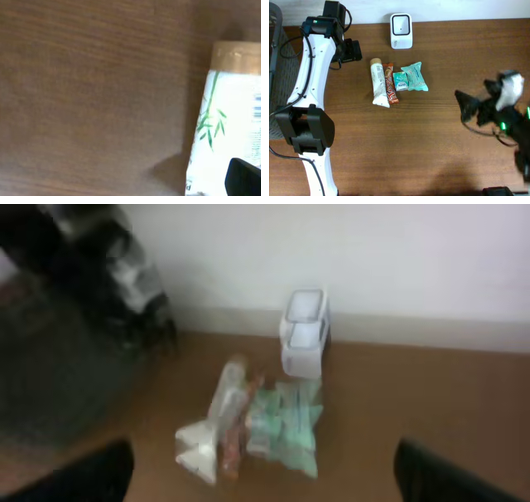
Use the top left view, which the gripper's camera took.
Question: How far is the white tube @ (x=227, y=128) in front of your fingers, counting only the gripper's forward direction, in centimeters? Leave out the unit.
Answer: 9.9

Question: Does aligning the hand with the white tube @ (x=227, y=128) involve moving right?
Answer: yes

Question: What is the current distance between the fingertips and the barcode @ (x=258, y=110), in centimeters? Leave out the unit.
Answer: 16.3

